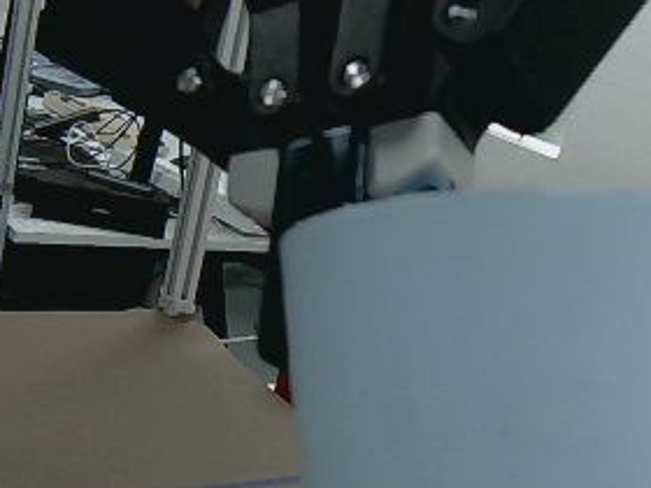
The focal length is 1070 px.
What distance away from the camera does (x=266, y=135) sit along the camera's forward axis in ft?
0.664

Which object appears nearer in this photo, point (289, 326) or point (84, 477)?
point (289, 326)

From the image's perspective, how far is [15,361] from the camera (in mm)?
1123

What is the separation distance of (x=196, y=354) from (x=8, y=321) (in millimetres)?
205

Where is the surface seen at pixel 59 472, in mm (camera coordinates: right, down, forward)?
(-227, 197, 933)

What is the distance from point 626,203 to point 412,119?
6.7cm

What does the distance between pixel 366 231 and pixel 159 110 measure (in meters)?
0.109

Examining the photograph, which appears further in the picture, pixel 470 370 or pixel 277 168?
pixel 277 168

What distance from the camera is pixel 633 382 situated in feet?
0.397

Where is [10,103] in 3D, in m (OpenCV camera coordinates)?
(-0.504, -0.223, 1.826)

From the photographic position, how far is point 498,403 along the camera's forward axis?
0.402ft

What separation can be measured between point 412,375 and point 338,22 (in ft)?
0.298

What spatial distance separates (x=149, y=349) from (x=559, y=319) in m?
1.141

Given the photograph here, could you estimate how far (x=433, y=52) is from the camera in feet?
0.613

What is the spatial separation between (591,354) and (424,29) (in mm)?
85

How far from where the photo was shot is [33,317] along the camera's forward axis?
1.248m

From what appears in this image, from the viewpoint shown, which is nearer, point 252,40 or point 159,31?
point 252,40

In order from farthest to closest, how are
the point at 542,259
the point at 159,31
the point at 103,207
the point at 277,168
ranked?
the point at 103,207, the point at 159,31, the point at 277,168, the point at 542,259

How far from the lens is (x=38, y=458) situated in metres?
0.947

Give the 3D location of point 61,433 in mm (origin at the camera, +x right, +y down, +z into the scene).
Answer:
(-240, 174, 999)

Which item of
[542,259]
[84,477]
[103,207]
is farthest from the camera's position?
[103,207]

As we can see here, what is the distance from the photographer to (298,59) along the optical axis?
19.9 centimetres

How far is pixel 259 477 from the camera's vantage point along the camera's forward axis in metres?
0.999
